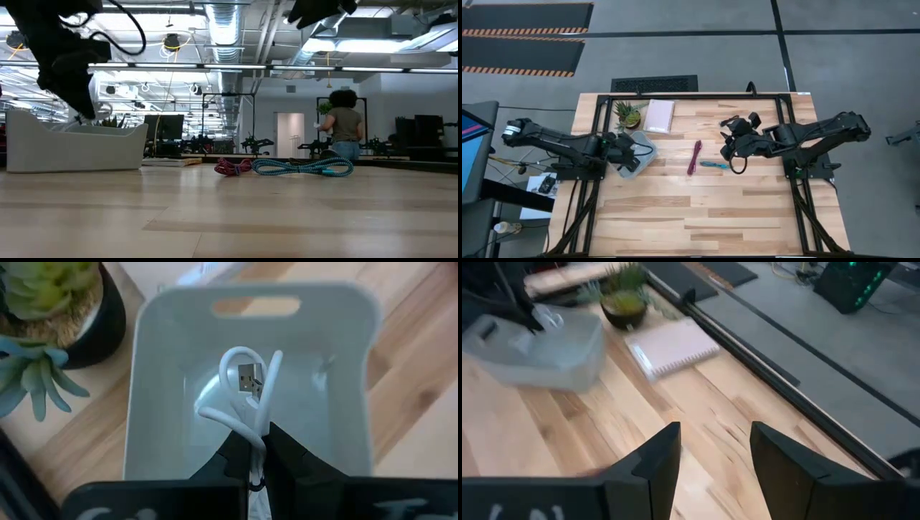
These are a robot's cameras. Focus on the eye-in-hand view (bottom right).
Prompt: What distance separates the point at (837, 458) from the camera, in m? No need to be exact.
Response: 0.42 meters.

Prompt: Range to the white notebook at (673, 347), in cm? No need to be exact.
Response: 53 centimeters.

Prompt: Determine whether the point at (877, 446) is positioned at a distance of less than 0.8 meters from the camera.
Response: No.

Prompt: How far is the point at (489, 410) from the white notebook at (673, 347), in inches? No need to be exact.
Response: 14 inches.

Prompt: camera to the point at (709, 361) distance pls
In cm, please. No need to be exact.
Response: 53 centimeters.

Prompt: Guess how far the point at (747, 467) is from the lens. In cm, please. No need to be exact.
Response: 39 centimeters.

